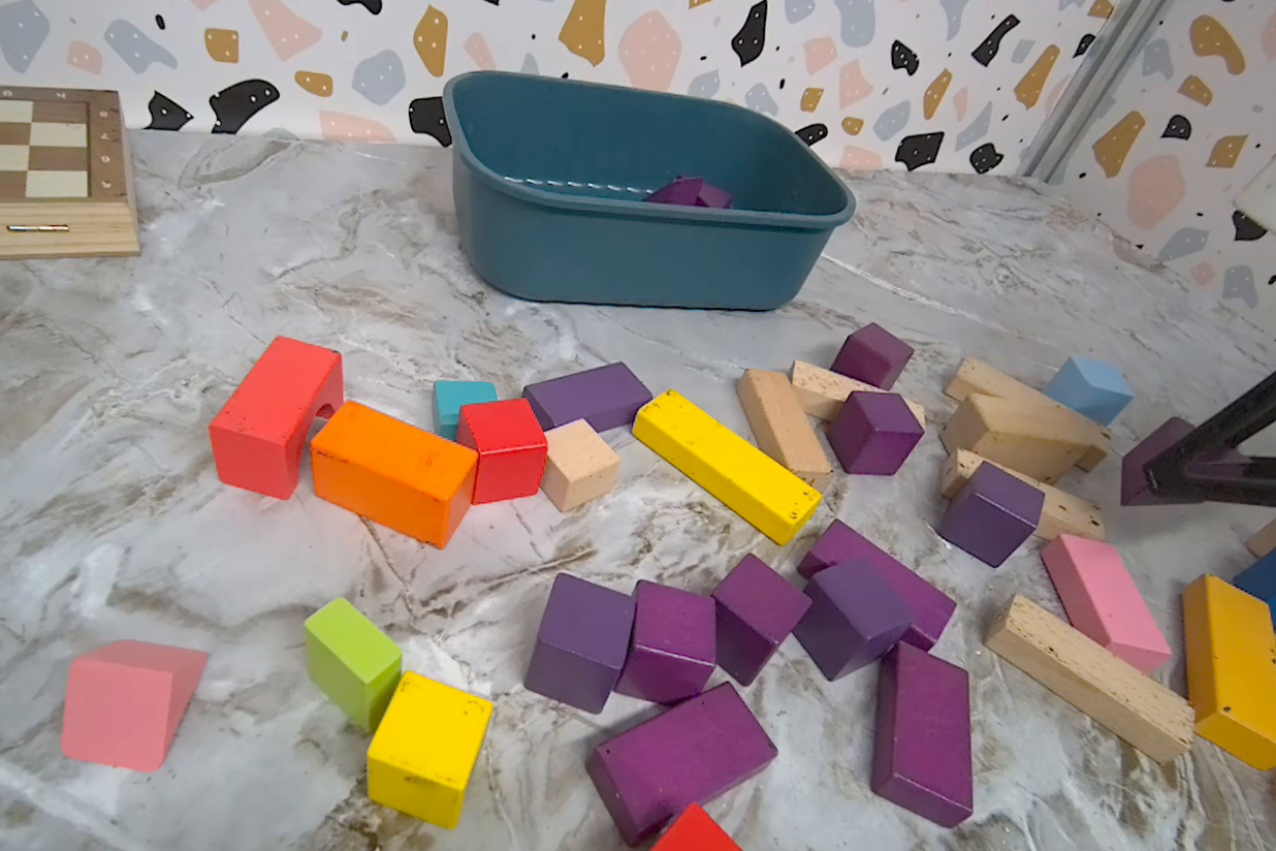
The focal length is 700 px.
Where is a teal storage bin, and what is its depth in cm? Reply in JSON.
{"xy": [563, 147], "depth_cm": 47.4}
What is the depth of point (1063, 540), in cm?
33.5
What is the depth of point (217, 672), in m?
0.223
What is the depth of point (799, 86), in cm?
64.2
